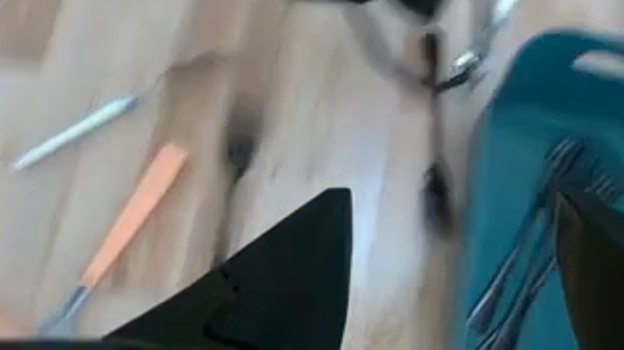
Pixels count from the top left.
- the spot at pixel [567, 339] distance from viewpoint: 48.3 centimeters
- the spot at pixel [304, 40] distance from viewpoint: 51.0 centimeters
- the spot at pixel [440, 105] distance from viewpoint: 51.1 centimeters
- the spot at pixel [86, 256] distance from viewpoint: 46.8 centimeters
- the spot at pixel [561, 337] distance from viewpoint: 48.3 centimeters
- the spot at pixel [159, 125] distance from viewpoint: 48.9 centimeters
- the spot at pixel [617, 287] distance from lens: 8.0 centimeters
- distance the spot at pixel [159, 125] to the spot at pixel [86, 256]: 10.2 centimeters
